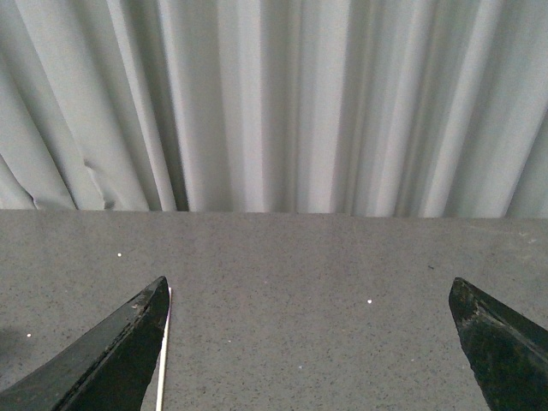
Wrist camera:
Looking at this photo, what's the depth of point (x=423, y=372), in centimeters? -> about 38.5 centimeters
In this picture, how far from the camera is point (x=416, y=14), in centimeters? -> about 50.0 centimeters
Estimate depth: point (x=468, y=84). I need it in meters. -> about 0.555 meters
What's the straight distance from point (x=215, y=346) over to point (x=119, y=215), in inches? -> about 15.2 inches
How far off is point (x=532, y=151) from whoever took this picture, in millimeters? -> about 630 millimeters
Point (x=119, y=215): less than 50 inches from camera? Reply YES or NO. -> YES
